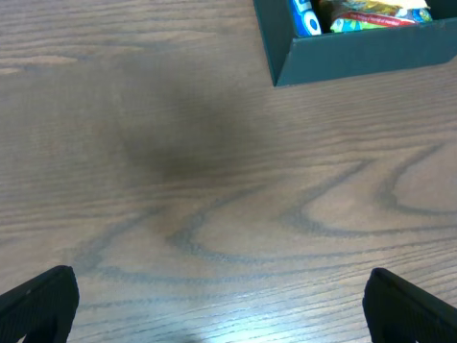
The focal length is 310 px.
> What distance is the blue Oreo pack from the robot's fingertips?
Around 0.30 m to the blue Oreo pack.
